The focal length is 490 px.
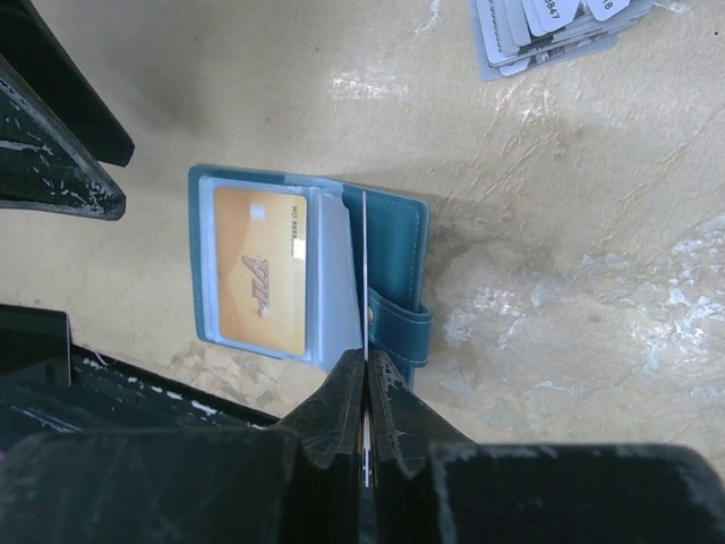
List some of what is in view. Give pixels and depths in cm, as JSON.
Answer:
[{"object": "teal-blue folding card holder", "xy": [397, 244], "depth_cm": 20.0}]

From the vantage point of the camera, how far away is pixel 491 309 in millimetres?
233

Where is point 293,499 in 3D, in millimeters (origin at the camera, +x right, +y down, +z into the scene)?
(-5, 16, 35)

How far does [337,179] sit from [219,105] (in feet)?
0.246

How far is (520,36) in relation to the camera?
189 mm

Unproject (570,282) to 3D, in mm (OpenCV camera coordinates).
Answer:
(93, 5, 217)

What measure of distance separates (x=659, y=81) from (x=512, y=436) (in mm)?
173

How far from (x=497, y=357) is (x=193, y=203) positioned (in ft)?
0.590

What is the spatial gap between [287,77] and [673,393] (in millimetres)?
231

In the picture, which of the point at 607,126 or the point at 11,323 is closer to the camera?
the point at 607,126

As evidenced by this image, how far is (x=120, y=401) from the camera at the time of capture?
338 mm

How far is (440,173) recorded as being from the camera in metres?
0.226

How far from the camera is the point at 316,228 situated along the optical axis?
24.2 centimetres

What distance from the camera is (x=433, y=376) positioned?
0.831ft

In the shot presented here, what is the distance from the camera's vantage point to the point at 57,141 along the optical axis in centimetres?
17.3

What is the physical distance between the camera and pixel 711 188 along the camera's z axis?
7.46 inches

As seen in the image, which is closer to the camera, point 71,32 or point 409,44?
point 409,44

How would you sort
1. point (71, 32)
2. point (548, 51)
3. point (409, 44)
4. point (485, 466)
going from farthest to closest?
1. point (71, 32)
2. point (409, 44)
3. point (548, 51)
4. point (485, 466)
